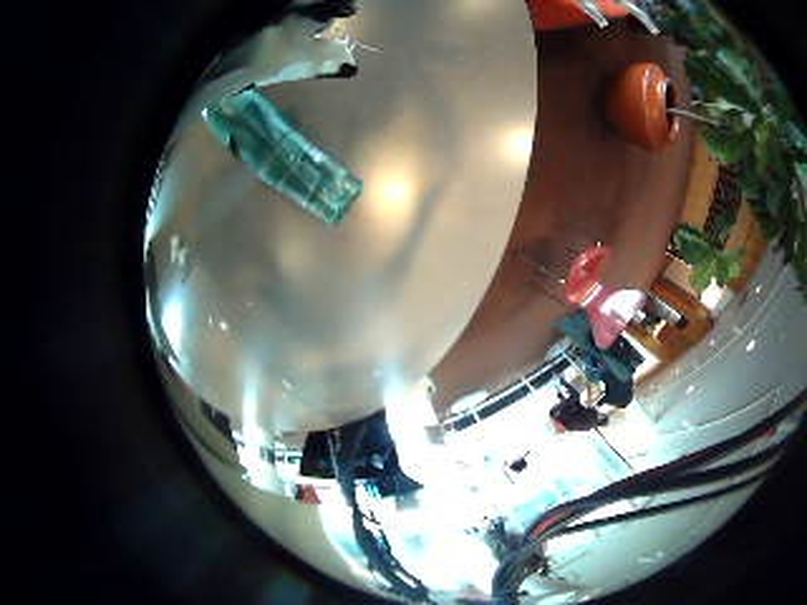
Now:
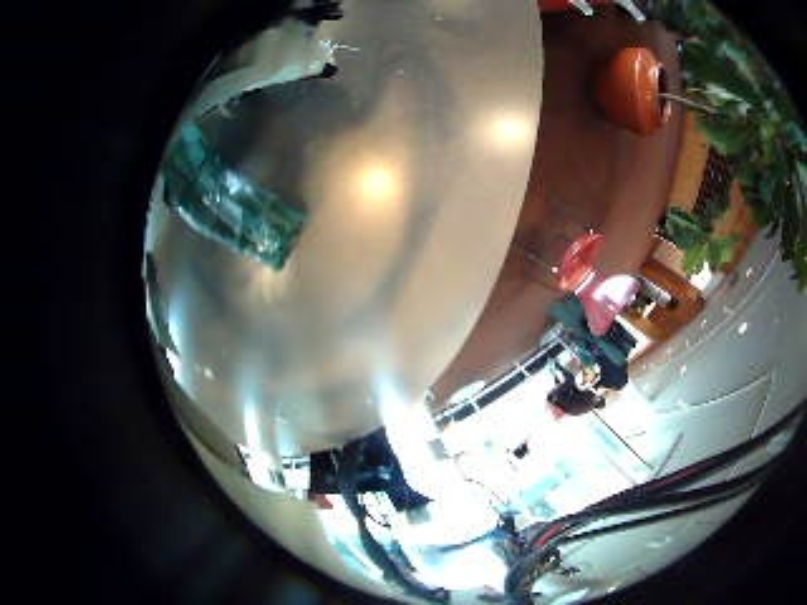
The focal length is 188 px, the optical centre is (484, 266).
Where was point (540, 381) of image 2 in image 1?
[544, 396]
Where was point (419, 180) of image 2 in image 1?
[439, 178]
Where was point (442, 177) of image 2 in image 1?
[456, 177]
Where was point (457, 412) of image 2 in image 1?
[458, 421]
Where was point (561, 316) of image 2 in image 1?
[567, 330]
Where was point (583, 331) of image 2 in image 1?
[589, 345]
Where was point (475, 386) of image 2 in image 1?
[478, 396]
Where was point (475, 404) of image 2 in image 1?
[476, 415]
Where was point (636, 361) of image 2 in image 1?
[642, 382]
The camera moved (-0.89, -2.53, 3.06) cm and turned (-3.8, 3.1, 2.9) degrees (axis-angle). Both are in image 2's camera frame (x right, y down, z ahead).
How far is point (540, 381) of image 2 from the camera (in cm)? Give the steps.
Match in image 1: (544, 396)
Lens distortion: too large to triangulate
Estimated depth ≈ 326.6 cm
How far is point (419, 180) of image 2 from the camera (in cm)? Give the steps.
Match in image 1: (439, 178)
Lens distortion: small
With the camera's turn undone = (439, 178) rotated by (3.8, -3.1, -2.9) degrees = (421, 164)
Shift in y = 164 - 180 = -16 px
Pixels from centre = 164 - 266 = -102 px
Depth = (focal length · move down - pixels from centre · move ahead) / shift = (188 · (-2.53) - (-102) · 3.06) / (-16) = (-475.64 - (-312.12)) / (-16) = -163.52 / (-16) = 10.2 cm
